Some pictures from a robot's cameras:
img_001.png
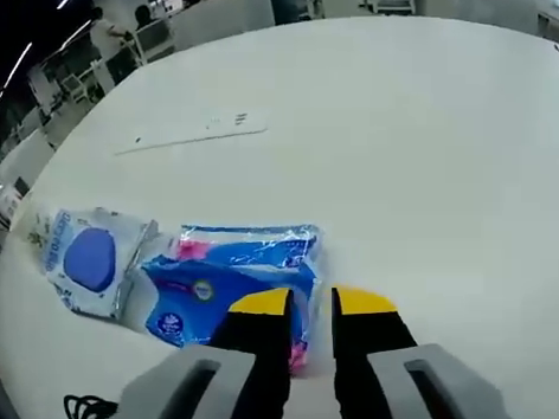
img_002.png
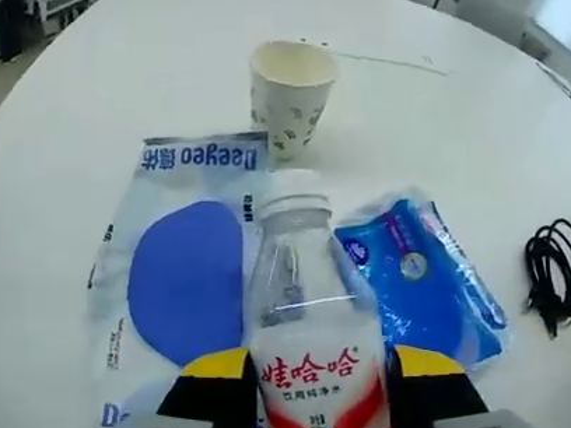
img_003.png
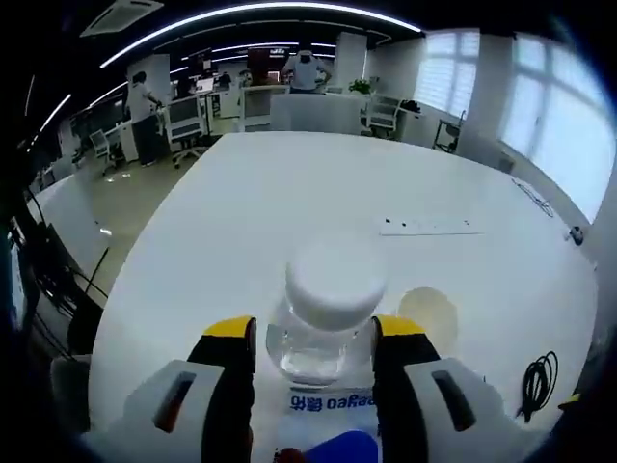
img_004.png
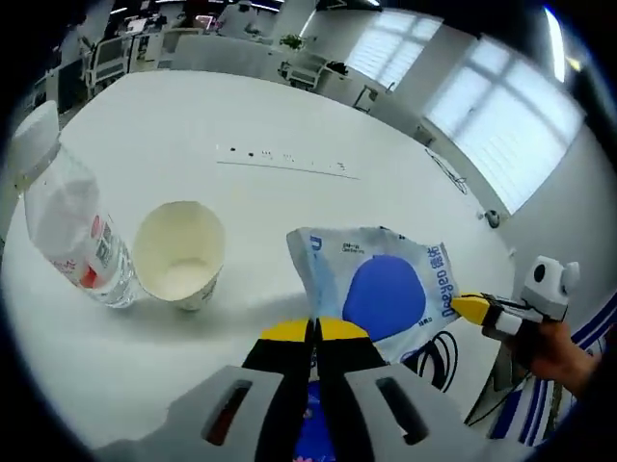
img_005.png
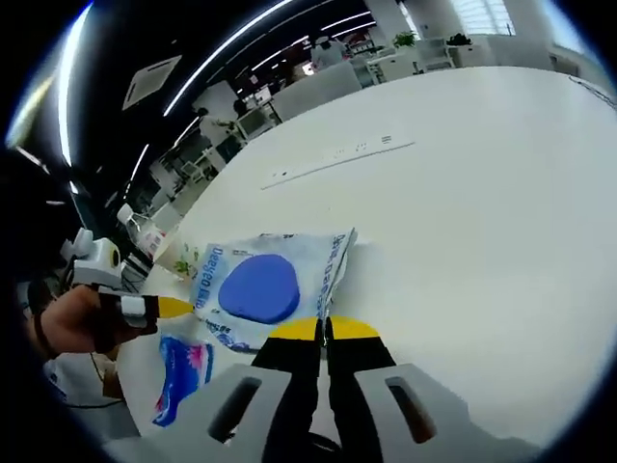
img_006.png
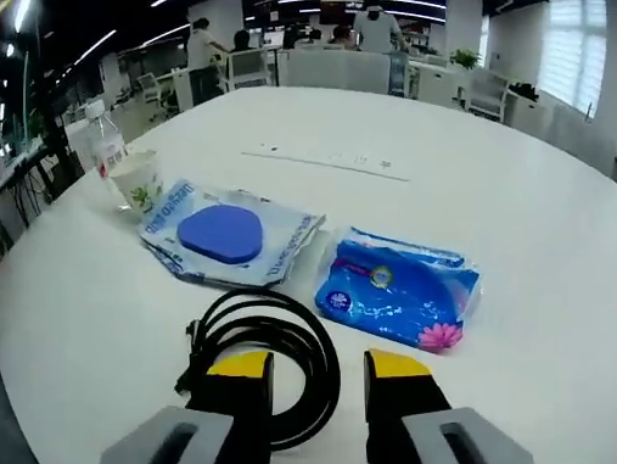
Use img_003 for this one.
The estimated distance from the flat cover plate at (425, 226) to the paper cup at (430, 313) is 261 mm.
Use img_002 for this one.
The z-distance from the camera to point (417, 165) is 269 mm.
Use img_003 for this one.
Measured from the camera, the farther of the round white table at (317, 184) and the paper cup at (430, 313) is the round white table.
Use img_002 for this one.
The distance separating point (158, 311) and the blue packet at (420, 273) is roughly 170 mm.
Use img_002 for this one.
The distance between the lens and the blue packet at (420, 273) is 184 mm.
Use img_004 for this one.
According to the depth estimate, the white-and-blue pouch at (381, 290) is 155 mm from the camera.
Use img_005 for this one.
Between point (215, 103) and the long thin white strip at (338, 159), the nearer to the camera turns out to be the long thin white strip at (338, 159).
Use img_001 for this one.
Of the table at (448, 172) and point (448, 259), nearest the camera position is point (448, 259).
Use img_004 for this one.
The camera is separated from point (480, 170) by 1649 mm.
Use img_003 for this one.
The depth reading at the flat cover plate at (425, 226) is 363 mm.
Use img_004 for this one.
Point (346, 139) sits 552 mm from the camera.
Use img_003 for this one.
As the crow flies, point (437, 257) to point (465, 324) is 131 mm.
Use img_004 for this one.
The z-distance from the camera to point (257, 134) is 367 mm.
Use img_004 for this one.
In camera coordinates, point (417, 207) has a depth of 490 mm.
